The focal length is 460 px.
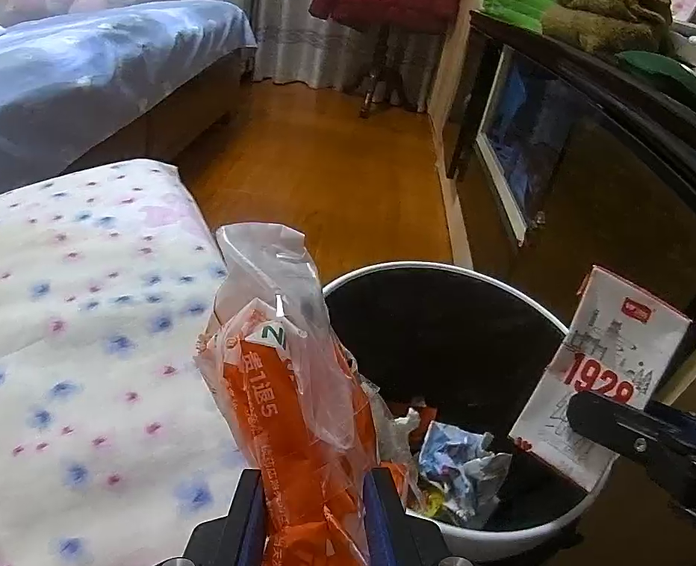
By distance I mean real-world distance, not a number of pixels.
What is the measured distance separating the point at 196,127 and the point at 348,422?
1.483 meters

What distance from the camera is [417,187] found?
156.0 cm

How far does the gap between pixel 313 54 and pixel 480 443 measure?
7.990ft

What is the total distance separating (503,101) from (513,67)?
0.095m

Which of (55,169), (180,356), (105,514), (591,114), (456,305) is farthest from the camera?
(55,169)

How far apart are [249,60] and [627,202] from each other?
2275 millimetres

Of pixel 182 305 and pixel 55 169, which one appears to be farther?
pixel 55 169

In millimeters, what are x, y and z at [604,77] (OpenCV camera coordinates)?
(312, -266, 463)

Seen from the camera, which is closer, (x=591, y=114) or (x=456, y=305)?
(x=456, y=305)

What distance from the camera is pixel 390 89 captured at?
7.480 ft

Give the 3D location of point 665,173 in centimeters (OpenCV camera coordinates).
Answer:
(29.2, -11.5, 34.5)

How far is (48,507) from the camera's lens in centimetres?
12.9

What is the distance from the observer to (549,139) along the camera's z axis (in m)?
0.703

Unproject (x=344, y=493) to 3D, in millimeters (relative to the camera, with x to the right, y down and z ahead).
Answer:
(0, 52, 106)

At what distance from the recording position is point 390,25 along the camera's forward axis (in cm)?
194.2

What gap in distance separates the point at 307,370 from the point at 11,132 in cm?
71.0

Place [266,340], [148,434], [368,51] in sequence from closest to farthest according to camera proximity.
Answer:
[266,340] → [148,434] → [368,51]

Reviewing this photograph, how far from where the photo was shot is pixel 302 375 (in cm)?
11.3

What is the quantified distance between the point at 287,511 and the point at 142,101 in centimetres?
109.4

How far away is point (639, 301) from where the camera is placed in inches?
6.01

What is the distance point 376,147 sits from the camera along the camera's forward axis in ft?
5.900

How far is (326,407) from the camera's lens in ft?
0.376
